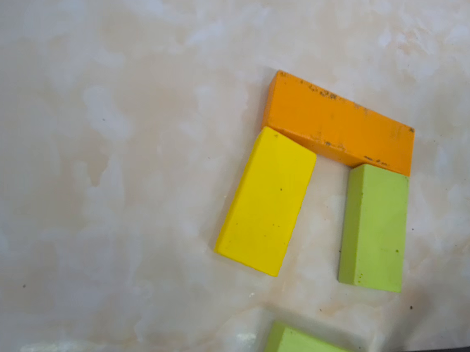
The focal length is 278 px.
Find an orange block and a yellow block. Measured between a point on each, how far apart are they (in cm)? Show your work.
Orange block: at (340, 122), depth: about 14.4 cm
Yellow block: at (267, 203), depth: about 12.6 cm
Difference across the image: about 5.6 cm
Depth difference = 14.4 - 12.6 = 1.8 cm
Straight-line distance = sqrt(difference across the image^2 + depth difference^2) = sqrt(5.6^2 + 1.8^2) = 5.9 cm
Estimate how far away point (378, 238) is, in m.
0.143
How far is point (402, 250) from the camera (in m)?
0.147
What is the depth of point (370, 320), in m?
0.154
